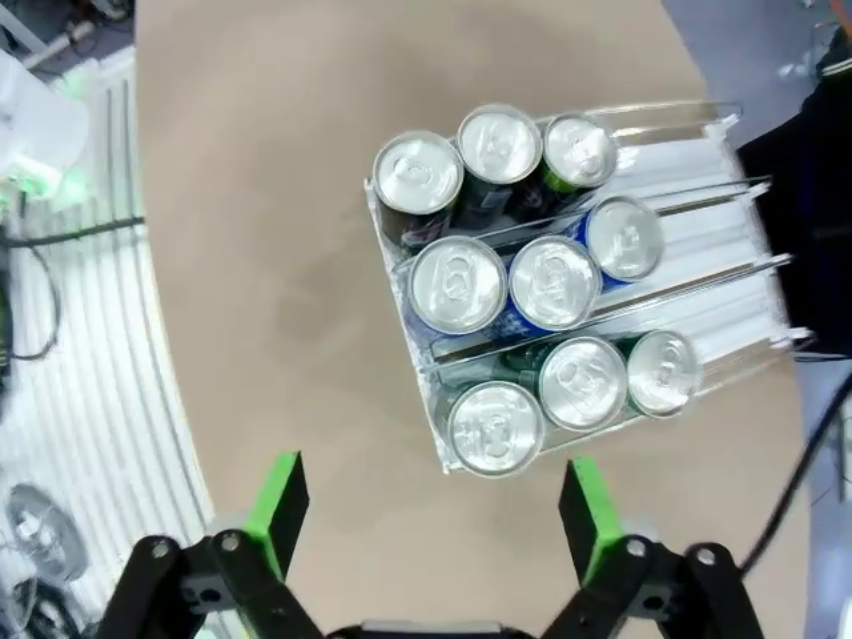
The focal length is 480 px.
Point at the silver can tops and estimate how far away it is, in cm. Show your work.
Pixel: (553, 282)
Edge pixels: (530, 244), (578, 323)
Apparent span = sqrt((578 - 530)^2 + (323 - 244)^2) = 92 px
True span: about 5.0 cm
Distance = focal length * true span / apparent span = 480 * 5.0 / 92 = 26.1 cm
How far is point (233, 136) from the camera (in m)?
0.388
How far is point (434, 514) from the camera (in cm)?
37.8
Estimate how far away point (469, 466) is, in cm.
24.3
